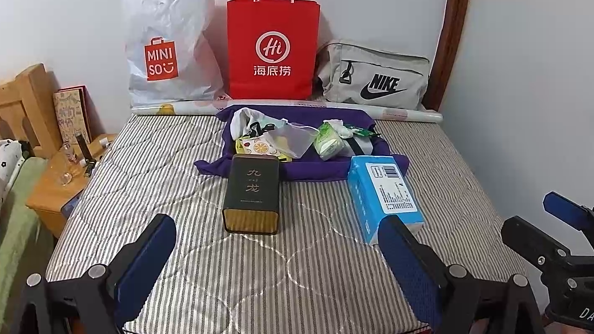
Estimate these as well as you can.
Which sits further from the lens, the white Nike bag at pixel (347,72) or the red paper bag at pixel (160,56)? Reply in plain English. Between the white Nike bag at pixel (347,72) and the red paper bag at pixel (160,56), the one that lies farther from the camera is the white Nike bag.
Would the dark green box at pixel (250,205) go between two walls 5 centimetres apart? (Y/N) N.
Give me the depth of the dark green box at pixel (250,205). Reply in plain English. The range from the camera to the dark green box at pixel (250,205) is 35.0 centimetres.
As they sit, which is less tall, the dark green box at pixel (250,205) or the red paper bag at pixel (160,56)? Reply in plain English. The one that's less tall is the dark green box.
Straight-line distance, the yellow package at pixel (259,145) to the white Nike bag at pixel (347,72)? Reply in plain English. Between the yellow package at pixel (259,145) and the white Nike bag at pixel (347,72), the distance is 33.9 centimetres.
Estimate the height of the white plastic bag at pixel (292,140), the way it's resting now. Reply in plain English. As it sits, the white plastic bag at pixel (292,140) is 6.0 centimetres tall.
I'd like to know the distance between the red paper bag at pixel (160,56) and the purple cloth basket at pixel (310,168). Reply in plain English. distance from the red paper bag at pixel (160,56) to the purple cloth basket at pixel (310,168) is roughly 42.5 centimetres
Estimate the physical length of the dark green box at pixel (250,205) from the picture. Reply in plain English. The span of the dark green box at pixel (250,205) along its longest direction is 12.9 centimetres.
